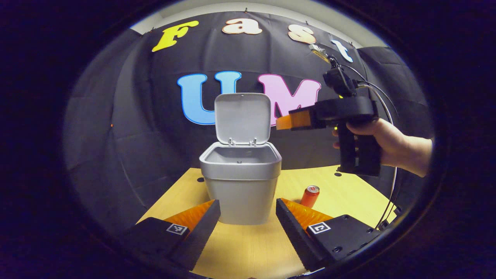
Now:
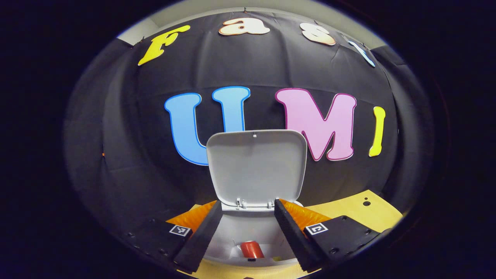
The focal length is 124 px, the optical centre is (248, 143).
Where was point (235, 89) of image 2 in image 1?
[231, 72]
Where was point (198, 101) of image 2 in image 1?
[204, 79]
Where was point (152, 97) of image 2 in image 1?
[167, 75]
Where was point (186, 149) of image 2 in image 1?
[192, 114]
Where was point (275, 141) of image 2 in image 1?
[252, 100]
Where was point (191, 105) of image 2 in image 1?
[198, 82]
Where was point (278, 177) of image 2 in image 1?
[254, 121]
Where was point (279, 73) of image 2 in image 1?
[263, 63]
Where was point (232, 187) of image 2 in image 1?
[226, 130]
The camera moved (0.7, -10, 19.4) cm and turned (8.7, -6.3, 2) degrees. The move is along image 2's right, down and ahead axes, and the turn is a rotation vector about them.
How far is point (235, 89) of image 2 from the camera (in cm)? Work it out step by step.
Match in image 1: (231, 72)
Lens distortion: too large to triangulate
Depth by eye ≈ 37.6 cm
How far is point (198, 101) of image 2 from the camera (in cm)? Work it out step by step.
Match in image 1: (204, 79)
Lens distortion: too large to triangulate
Depth by eye ≈ 38.5 cm
